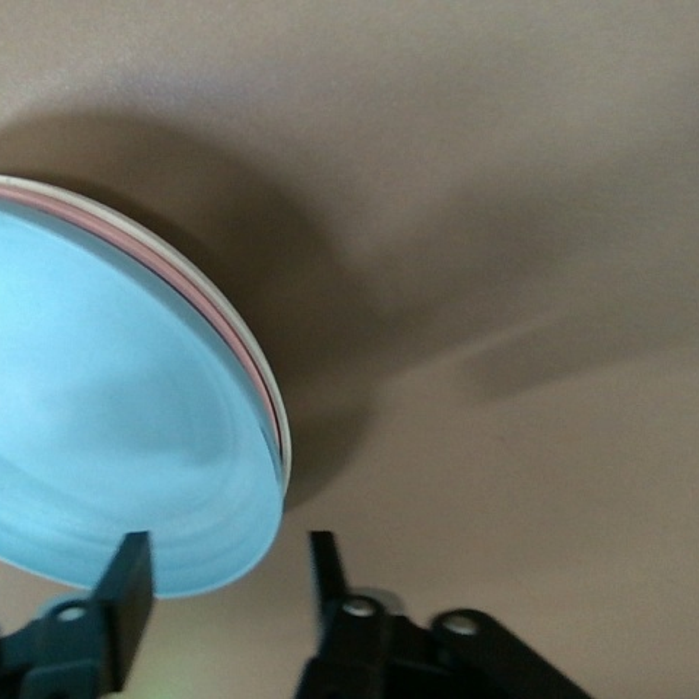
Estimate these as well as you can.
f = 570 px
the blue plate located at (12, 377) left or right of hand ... Left
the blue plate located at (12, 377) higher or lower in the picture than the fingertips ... Higher
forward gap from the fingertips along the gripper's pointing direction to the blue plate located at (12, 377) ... 3 inches
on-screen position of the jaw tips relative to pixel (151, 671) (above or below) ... Above
